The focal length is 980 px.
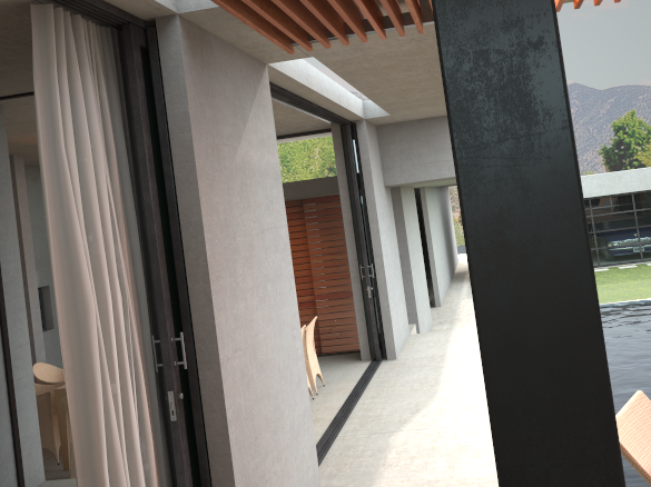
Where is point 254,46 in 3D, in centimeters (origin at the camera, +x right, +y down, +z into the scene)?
(-48, -132, 648)

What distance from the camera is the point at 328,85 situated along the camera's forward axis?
407 inches

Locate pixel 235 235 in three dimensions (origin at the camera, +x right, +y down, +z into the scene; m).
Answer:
(-0.53, -0.05, 5.85)

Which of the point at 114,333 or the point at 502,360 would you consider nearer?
the point at 502,360

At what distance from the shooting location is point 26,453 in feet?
24.7

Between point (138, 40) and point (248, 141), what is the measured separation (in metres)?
1.47

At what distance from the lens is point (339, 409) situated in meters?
10.5

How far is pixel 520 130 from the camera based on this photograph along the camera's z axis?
1001 millimetres

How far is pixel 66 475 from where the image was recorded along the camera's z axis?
917 cm

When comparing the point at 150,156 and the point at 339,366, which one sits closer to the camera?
the point at 150,156

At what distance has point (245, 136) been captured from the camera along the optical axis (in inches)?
251

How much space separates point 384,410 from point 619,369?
2.65m

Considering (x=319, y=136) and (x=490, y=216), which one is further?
(x=319, y=136)

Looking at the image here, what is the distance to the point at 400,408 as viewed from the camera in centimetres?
1030

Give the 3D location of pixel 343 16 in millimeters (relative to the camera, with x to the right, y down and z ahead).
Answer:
(90, -1139, 4847)

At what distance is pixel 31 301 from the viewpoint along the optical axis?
12.0 m

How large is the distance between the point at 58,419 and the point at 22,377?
6.01 ft

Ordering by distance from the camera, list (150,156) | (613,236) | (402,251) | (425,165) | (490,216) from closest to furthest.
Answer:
1. (490,216)
2. (150,156)
3. (425,165)
4. (402,251)
5. (613,236)

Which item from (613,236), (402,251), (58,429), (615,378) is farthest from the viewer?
(613,236)

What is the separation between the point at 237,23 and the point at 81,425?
2450 mm

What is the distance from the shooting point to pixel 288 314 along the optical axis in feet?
23.1

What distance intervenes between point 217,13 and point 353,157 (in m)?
7.96

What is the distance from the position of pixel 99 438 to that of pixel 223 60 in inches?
99.7
